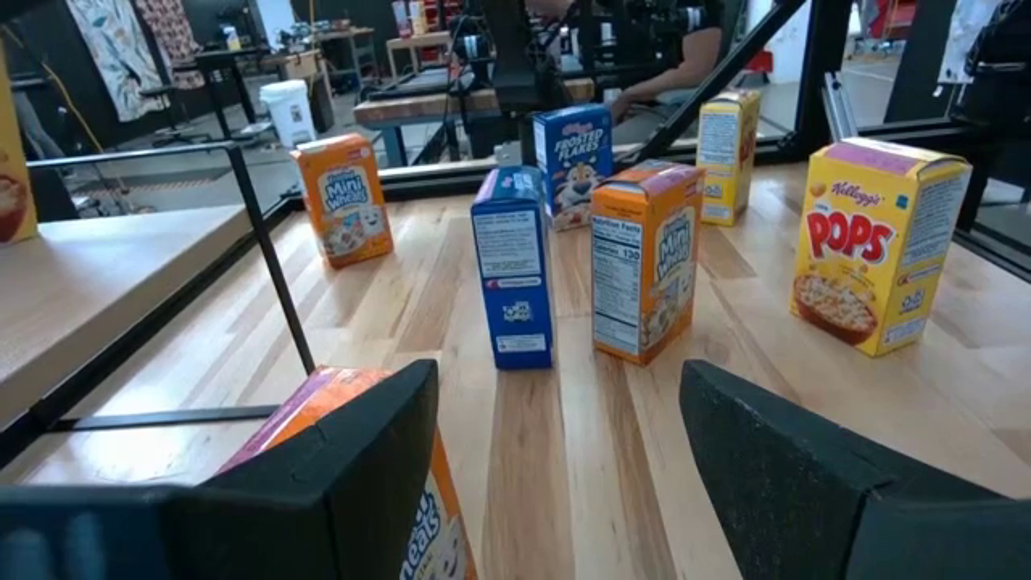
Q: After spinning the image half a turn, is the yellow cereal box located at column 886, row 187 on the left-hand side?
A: yes
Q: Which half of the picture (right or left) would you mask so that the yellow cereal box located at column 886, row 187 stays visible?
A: left
